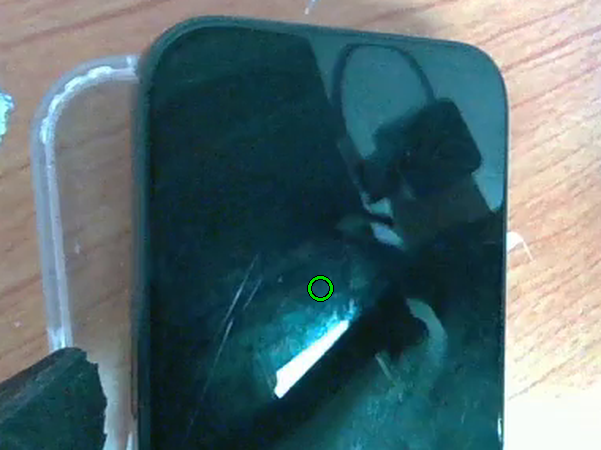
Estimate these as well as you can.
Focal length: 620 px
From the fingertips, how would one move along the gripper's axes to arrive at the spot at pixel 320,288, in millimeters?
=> The fingertips need to go 6mm left, 9mm up and 13mm forward.
